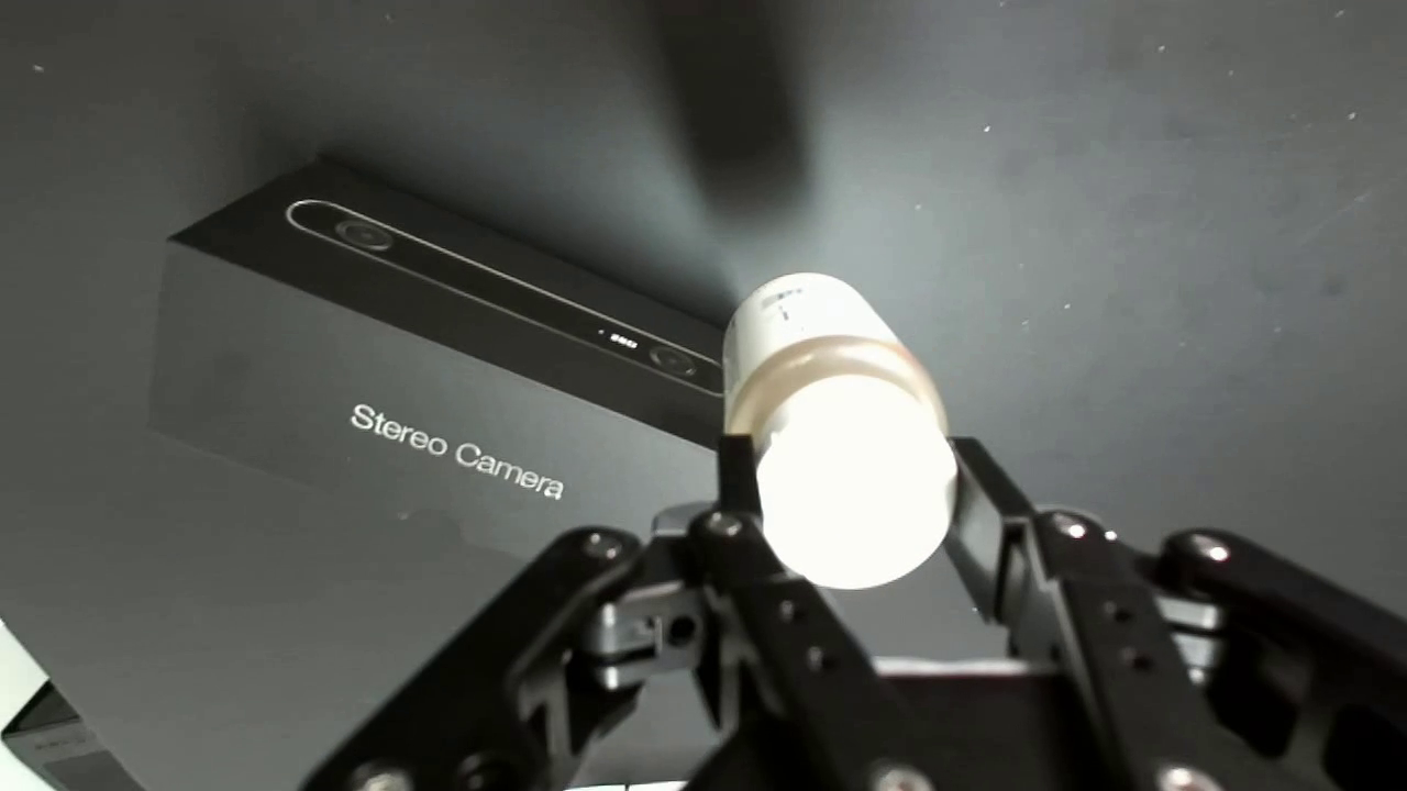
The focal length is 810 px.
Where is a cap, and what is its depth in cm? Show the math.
Position in the image: (856, 493)
Edge pixels: (857, 376), (857, 588)
Apparent size = 588 - 376 = 212 px
Real size ≈ 4.4 cm
Depth = focal length × real size / apparent size = 810 × 4.4 / 212 = 16.8 cm
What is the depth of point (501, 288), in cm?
30.2
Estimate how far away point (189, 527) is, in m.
0.428
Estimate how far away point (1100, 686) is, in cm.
8.5
